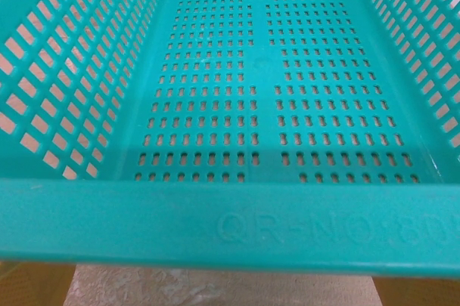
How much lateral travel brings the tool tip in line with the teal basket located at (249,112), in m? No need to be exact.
It comes to 0.02 m right.

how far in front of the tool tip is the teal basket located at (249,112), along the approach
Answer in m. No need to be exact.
Still 0.13 m.

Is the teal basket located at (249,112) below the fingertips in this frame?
No.

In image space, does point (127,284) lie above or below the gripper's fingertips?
In the picture, point (127,284) is below the gripper's fingertips.

